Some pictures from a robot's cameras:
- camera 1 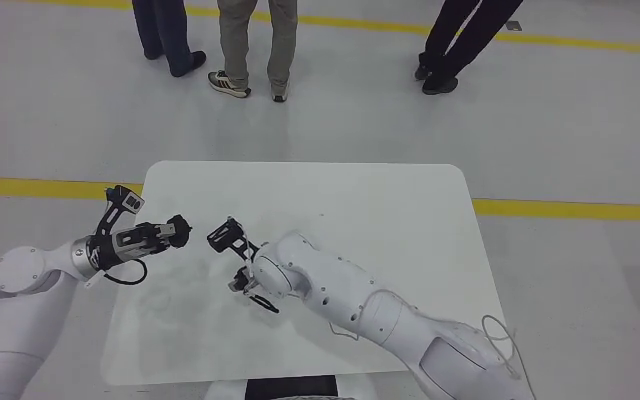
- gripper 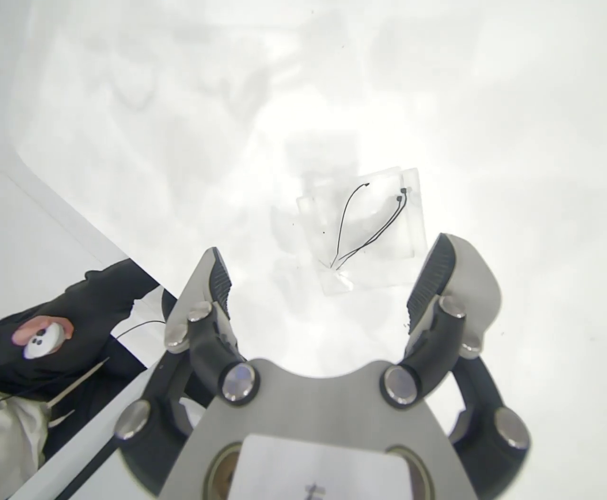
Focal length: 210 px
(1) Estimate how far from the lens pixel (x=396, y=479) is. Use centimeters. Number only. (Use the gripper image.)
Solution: 4
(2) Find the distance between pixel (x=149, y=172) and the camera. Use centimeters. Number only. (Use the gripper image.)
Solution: 23
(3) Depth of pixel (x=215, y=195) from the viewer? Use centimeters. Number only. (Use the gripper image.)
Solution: 22
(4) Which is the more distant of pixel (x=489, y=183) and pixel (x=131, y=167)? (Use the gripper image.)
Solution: pixel (x=131, y=167)
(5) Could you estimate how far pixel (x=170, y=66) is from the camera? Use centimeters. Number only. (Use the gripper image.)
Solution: 19
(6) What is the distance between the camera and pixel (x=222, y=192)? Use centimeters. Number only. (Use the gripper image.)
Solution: 22
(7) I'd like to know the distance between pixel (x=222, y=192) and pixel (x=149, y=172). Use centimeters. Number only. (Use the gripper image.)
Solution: 8
